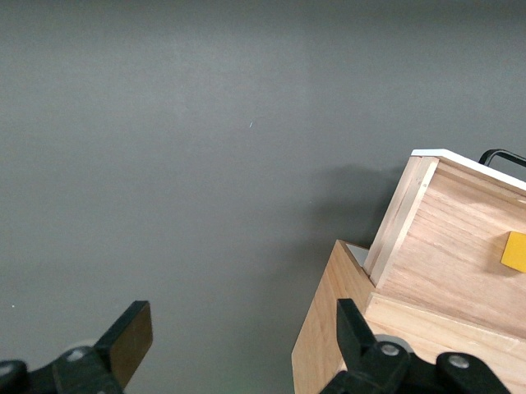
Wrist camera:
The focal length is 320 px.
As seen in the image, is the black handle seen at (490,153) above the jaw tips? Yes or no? yes
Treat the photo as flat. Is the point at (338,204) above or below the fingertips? above
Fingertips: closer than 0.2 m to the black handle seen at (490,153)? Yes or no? no
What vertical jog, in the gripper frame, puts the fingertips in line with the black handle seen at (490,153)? 0.101 m up
